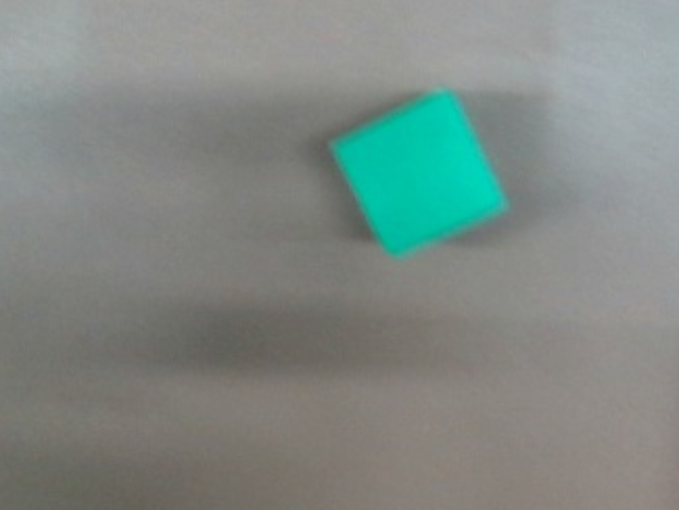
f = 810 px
distant one of the spot at x=663, y=218, the spot at x=209, y=481	the spot at x=209, y=481
camera range to the spot at x=224, y=195	366 millimetres
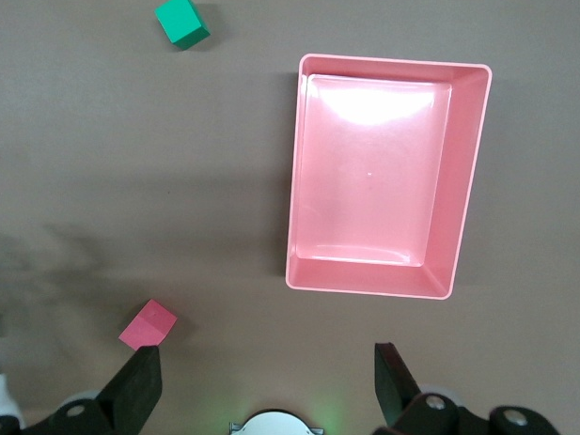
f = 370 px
camera range to the spot at x=273, y=267	633 millimetres
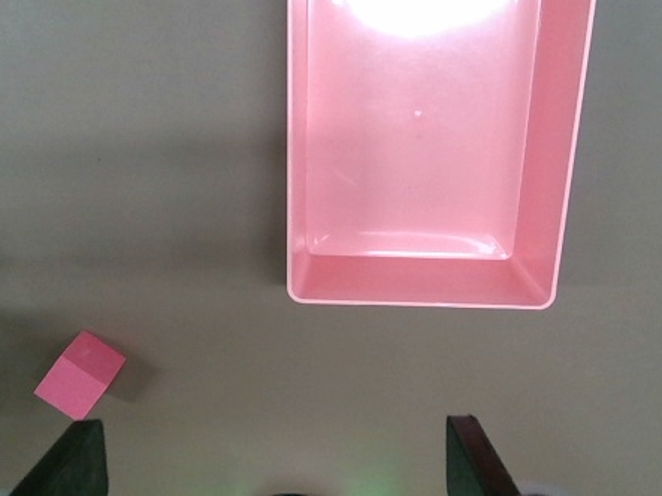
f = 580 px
camera range to the spot at x=254, y=493	735 millimetres
